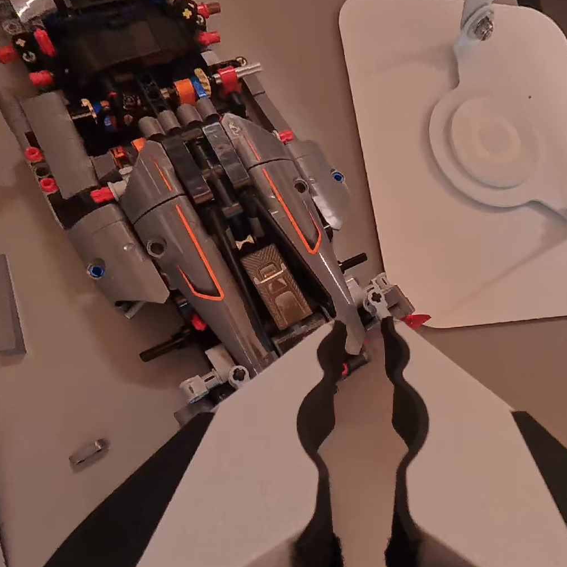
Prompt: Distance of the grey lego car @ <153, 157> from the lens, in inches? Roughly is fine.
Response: around 8 in

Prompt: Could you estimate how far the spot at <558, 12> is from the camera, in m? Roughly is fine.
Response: around 0.35 m

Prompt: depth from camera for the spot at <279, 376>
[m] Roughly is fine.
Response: around 0.10 m

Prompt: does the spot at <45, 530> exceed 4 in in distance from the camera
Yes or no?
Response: yes

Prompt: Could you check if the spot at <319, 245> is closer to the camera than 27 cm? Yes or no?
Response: yes

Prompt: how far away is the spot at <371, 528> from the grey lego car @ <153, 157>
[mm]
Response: around 188 mm

